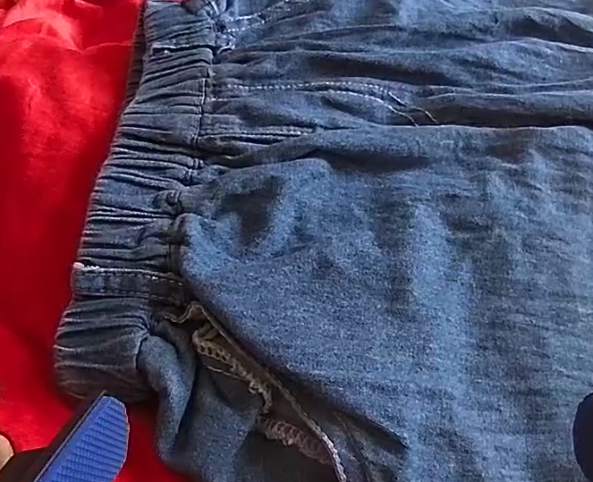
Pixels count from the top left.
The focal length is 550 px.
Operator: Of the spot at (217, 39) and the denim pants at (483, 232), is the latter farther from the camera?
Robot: no
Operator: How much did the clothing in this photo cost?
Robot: The photo doesn't show what the clothing cost, so I can't tell.
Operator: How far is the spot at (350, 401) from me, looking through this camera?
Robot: approx. 14.8 cm
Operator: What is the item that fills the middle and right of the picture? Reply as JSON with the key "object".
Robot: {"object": "denim pants"}
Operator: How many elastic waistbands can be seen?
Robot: Just one
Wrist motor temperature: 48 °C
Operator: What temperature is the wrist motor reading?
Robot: 48 °C
